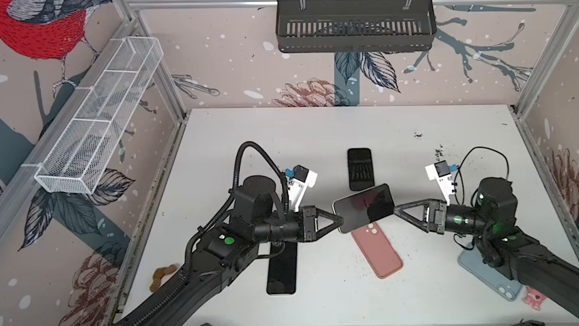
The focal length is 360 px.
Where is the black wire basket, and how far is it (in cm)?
(303, 24), 95.8 cm
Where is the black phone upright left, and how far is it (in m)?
(286, 285), 0.857 m
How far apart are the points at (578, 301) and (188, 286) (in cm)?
54.5
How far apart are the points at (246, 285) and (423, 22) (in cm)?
80.7
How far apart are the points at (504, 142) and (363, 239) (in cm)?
58.6
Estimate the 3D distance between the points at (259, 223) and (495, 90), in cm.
96.4
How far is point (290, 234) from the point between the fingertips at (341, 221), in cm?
12.0
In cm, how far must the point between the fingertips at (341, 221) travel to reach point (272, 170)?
17.5
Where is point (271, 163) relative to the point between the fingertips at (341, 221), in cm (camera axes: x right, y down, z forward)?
-14.0, -12.1, -2.5
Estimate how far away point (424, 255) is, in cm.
90.7
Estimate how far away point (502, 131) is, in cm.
118.1
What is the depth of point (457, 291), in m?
0.85
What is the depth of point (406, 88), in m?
1.22
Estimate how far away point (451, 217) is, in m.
0.71
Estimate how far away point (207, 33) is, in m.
1.05
